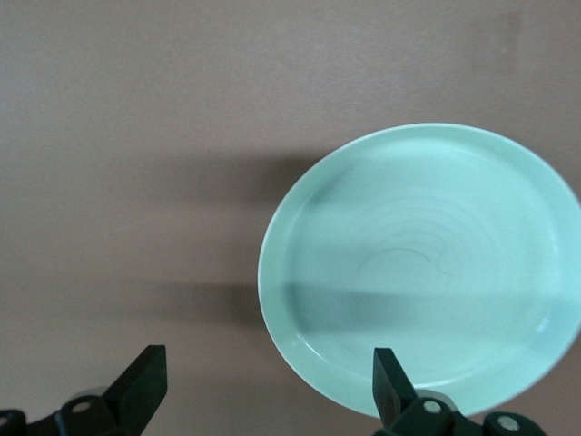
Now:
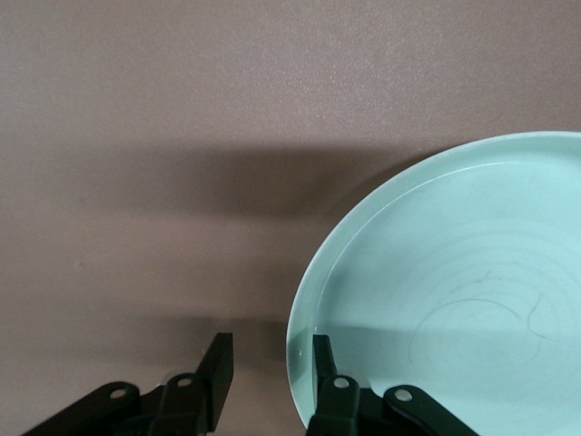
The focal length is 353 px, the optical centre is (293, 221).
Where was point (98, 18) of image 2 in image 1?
[116, 57]
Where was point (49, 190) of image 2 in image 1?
[85, 180]
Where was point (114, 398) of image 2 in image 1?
on the gripper
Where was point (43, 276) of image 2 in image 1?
[83, 244]
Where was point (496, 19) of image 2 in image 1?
[391, 45]
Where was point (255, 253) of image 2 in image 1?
[235, 220]
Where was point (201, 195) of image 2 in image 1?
[193, 179]
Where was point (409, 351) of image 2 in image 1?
[351, 290]
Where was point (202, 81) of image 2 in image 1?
[190, 97]
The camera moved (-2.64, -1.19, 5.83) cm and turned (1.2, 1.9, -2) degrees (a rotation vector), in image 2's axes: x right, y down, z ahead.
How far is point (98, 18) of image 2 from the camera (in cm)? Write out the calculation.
In image 1: (116, 57)
Lens distortion: small
With the camera's turn undone = (116, 57) rotated by (-1.2, -1.9, 2) degrees = (109, 57)
Shift in y = 57 - 18 = 39 px
Pixels from centre = 57 - 221 = -164 px
Depth = (focal length * move down - pixels from centre * move ahead) / shift = (353 * (-1.19) - (-164) * 5.83) / 39 = (-420.07 - (-956.12)) / 39 = 536.05 / 39 = 13.7 cm
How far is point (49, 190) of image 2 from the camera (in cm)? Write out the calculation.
In image 1: (85, 180)
Lens distortion: small
With the camera's turn undone = (85, 180) rotated by (-1.2, -1.9, 2) degrees = (71, 179)
Shift in x = 71 - 49 = 22 px
Pixels from centre = 71 - 293 = -222 px
Depth = (focal length * move right - pixels from centre * move ahead) / shift = (353 * (-2.64) - (-222) * 5.83) / 22 = (-931.92 - (-1294.26)) / 22 = 362.34 / 22 = 16.5 cm
